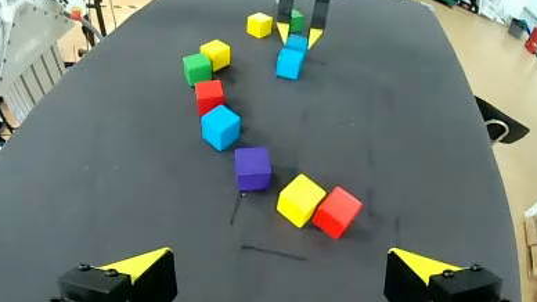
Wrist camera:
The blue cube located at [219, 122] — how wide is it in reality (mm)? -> roughly 41 millimeters
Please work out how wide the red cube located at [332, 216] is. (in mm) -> roughly 29 millimeters
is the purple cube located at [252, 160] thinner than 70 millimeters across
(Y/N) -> Y
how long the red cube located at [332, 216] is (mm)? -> roughly 42 millimeters
